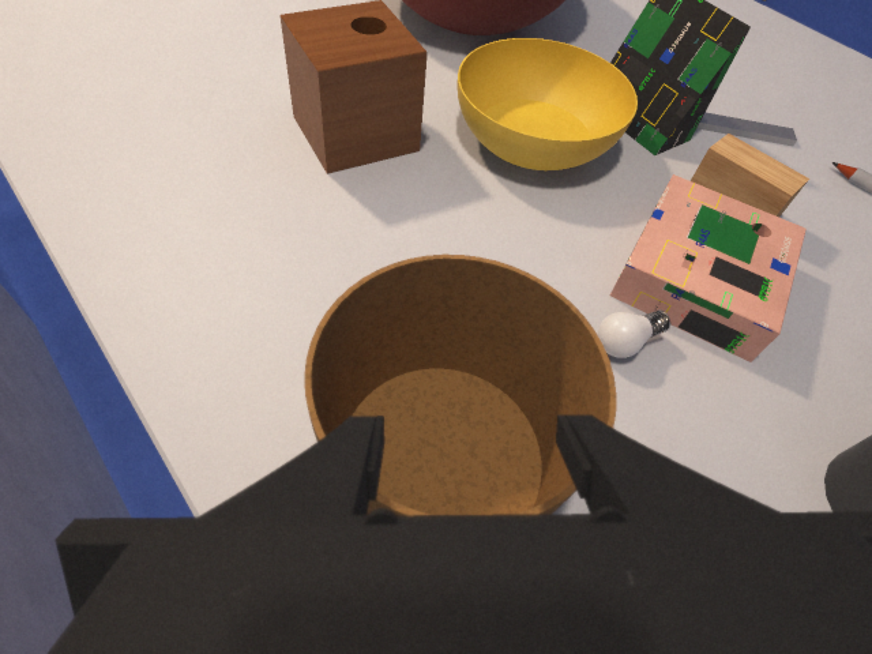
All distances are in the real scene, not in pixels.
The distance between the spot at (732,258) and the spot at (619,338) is 8.5 centimeters.
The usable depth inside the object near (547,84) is 3.5 centimeters.
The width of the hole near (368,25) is 2.1 centimeters.
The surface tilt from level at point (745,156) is 0 degrees.
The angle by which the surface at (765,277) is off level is 0 degrees.
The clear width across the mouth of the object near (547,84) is 11.2 centimeters.
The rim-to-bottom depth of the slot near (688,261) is 0.4 centimeters.
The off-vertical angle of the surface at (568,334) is 2 degrees.
